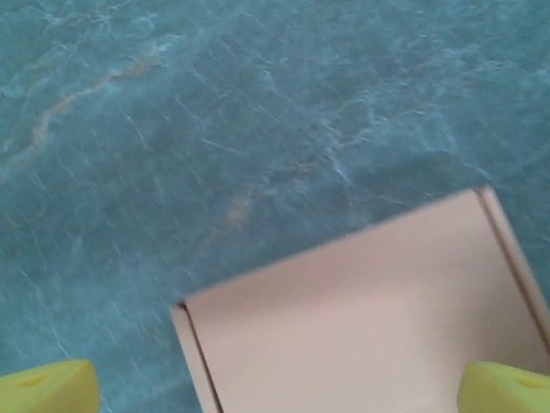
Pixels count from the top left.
- Which sits in front relative to the camera, the spot at (294, 149) or the spot at (346, 271)?
- The spot at (346, 271).
- What's the camera's distance to the spot at (137, 58)?
- 237 millimetres.
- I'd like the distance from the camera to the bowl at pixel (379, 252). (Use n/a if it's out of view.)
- n/a
- Less than 91 millimetres between the lens and the box at pixel (362, 330)? (Use n/a if it's out of view.)
- No.
